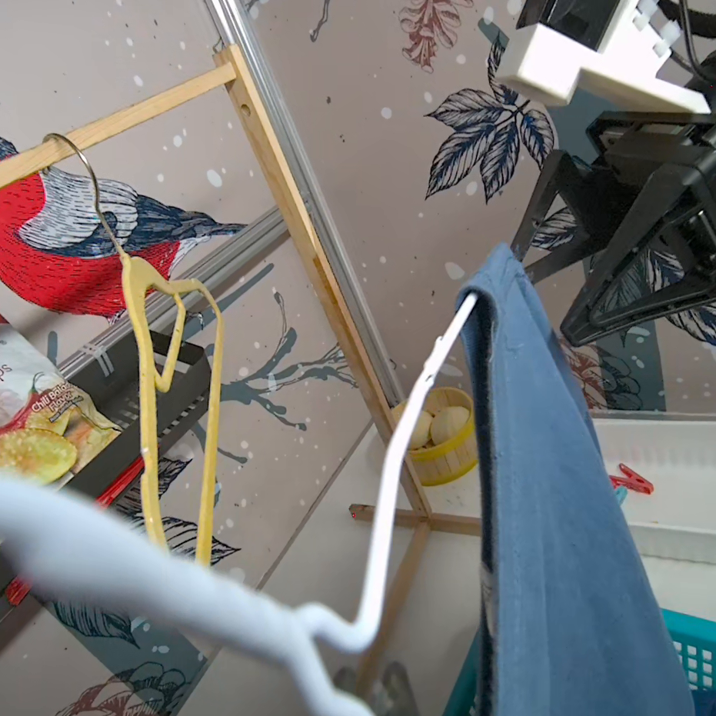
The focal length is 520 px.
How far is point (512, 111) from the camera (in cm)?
67.6
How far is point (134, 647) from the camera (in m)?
0.700
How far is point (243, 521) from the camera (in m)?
0.847
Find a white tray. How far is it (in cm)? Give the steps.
Location: (708, 492)
Edges: (690, 559), (693, 421)
Apparent size = √((693 - 690)² + (559 - 421)²) = 138 px
True size ≈ 16.9 cm
Distance from the camera = focal length × true size / apparent size = 520 × 16.9 / 138 = 63.7 cm
